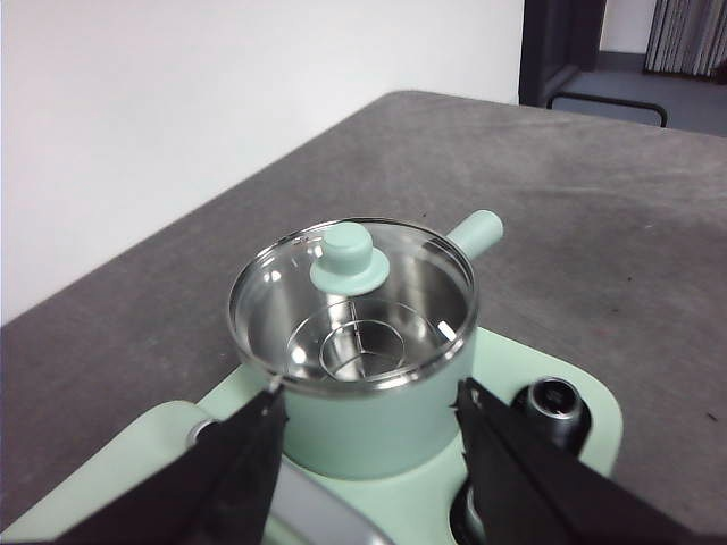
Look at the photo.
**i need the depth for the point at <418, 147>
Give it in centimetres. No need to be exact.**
Maybe 79 centimetres.

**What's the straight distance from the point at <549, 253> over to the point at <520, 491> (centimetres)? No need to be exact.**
Just about 52 centimetres.

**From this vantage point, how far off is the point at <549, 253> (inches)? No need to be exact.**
Looks like 22 inches.

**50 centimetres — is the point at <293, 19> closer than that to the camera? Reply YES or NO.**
NO

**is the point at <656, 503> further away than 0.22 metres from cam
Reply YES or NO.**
YES

